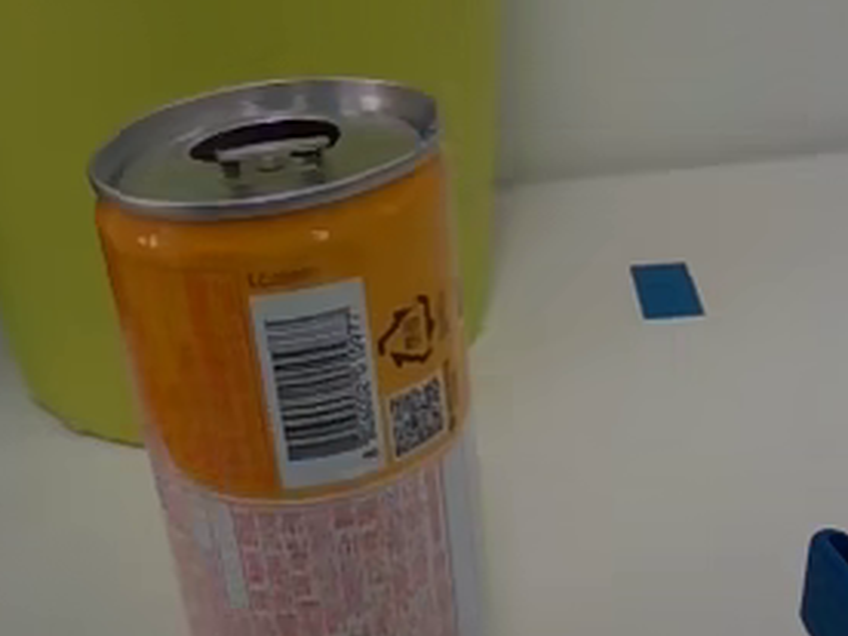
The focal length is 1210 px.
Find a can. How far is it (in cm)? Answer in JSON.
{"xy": [290, 311], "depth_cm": 15.5}
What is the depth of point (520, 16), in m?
0.467
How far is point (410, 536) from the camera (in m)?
0.175
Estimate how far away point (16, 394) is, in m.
0.382
